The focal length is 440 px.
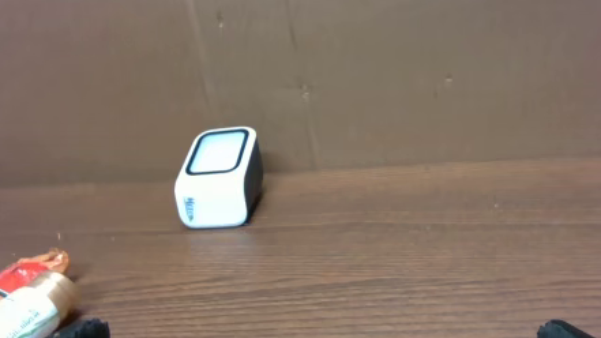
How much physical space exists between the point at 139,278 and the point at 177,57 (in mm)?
334

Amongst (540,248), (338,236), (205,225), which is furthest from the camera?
(205,225)

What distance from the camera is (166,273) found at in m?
0.474

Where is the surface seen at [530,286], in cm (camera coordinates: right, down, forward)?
(19.3, 9.9, 35.7)

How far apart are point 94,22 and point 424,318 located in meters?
0.616

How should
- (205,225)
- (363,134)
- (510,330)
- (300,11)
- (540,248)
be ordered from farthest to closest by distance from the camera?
1. (363,134)
2. (300,11)
3. (205,225)
4. (540,248)
5. (510,330)

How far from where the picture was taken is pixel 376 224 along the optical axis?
491 millimetres

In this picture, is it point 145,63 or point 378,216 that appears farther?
point 145,63

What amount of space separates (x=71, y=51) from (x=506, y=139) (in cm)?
65.5

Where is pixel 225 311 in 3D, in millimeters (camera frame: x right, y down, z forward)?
(-67, 129, 397)

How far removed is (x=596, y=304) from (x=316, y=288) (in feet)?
0.744

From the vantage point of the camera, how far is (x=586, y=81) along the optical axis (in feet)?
1.710

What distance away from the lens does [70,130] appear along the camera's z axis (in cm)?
76.9

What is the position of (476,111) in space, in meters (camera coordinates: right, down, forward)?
(0.231, -0.076, 0.572)

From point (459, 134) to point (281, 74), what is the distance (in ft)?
0.847

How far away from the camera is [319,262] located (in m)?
0.443

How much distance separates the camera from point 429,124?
1.953ft

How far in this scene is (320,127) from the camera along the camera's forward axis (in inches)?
25.18

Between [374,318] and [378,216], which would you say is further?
[378,216]

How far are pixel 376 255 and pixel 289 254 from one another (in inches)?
3.64

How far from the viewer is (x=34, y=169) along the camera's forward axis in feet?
2.730

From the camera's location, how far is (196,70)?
2.152 ft

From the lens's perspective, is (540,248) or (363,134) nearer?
(540,248)
